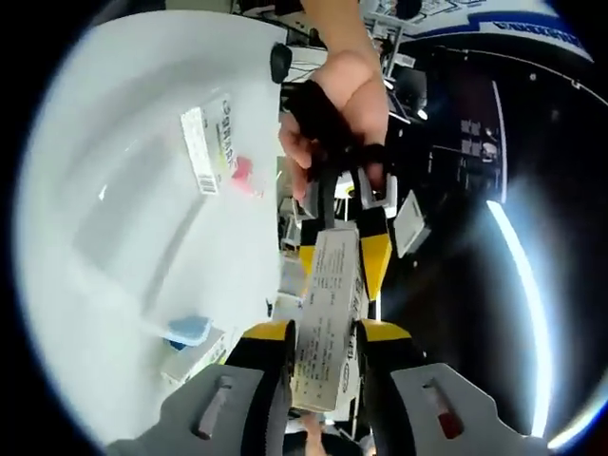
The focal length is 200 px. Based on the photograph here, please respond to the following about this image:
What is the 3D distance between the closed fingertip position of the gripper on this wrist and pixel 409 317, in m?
3.51

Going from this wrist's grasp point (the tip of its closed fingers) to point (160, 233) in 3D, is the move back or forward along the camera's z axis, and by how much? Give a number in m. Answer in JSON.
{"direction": "forward", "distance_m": 0.029}

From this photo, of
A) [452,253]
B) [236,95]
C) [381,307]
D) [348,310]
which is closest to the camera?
[348,310]

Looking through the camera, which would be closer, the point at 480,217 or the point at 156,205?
the point at 156,205

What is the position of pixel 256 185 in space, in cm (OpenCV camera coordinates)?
(-14.6, -9.8, 40.4)

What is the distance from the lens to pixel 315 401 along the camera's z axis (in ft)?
0.25

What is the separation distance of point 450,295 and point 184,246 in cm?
283.4

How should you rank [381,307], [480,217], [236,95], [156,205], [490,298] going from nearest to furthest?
[156,205], [236,95], [490,298], [480,217], [381,307]

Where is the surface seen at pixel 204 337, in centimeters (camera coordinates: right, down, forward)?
(-14.9, 13.2, 19.2)

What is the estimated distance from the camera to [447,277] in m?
2.33

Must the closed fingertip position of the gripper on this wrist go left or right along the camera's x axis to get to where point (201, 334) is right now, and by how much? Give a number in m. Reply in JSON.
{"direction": "left", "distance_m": 0.163}

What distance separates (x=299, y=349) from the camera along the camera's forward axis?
0.09 metres

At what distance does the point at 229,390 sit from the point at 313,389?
53 mm

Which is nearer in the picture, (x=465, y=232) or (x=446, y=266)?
(x=465, y=232)

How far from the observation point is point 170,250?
178 millimetres

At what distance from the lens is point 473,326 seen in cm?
164.9

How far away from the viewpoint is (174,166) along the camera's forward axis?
162 millimetres

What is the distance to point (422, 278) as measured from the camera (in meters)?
2.91

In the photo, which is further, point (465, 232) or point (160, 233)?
point (465, 232)

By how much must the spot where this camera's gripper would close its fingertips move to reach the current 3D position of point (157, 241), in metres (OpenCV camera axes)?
(-0.182, -0.045, 0.025)

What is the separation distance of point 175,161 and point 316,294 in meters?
0.20

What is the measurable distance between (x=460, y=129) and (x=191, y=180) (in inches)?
32.60

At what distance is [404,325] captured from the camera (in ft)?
10.20

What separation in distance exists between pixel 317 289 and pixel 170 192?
0.610 ft

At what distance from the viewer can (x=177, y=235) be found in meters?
0.19

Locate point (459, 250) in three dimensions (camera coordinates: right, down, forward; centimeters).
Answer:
(174.9, 24.0, 219.6)

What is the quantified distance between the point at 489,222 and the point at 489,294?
2.615 feet
